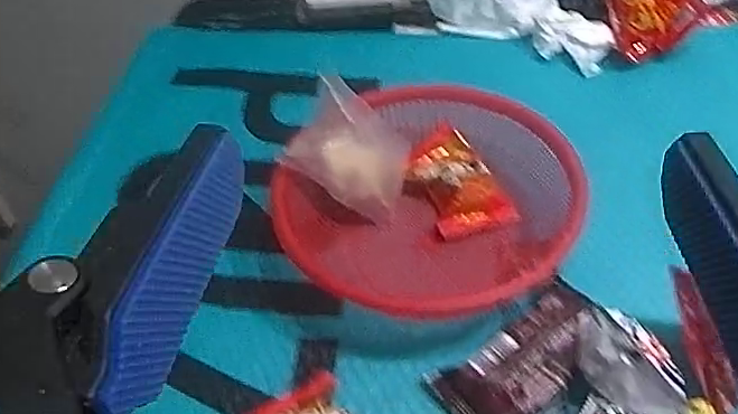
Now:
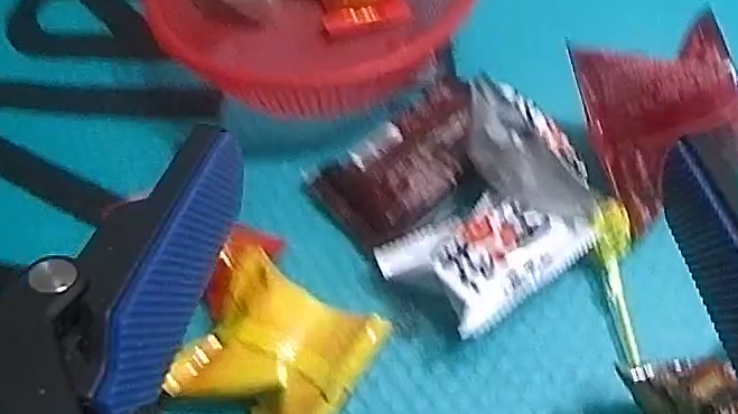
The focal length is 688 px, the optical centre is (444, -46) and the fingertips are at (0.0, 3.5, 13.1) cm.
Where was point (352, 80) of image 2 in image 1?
[463, 279]
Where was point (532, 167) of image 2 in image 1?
[635, 378]
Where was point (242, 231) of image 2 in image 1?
out of view
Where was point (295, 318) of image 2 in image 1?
out of view
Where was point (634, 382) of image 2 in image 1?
out of view
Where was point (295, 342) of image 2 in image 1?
out of view
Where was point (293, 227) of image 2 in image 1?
out of view
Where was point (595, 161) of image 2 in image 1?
[688, 368]
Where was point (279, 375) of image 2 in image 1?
out of view
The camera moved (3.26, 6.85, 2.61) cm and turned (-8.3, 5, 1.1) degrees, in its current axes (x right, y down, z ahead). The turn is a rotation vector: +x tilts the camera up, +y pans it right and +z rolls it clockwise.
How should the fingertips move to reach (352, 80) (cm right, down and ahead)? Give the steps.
In image 1: (463, 279)
Lens distortion: too large to triangulate
Depth ~ 30.0 cm
Right of the camera = (x - centre x) * depth / focal length = (352 - 444) * 30.0 / 688 = -4.0 cm
Down from the camera = (y - centre y) * depth / focal length = (80 - (-46)) * 30.0 / 688 = 5.5 cm
From the fingertips = (right, down, depth) - fingertips = (-4.0, 5.5, 30.0) - (0.0, 3.5, 13.1) = (-4.0, 2.0, 16.9) cm
If I closed now, would that point be between the fingertips? no
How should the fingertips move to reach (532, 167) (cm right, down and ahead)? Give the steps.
In image 1: (635, 378)
Lens distortion: too large to triangulate
Depth ~ 27.9 cm
Right of the camera ~ 3.7 cm
Down from the camera ~ 9.0 cm
From the fingertips = (right, down, depth) - fingertips = (3.7, 9.0, 27.9) - (0.0, 3.5, 13.1) = (3.7, 5.5, 14.8) cm
If I closed now, would that point be between the fingertips? no
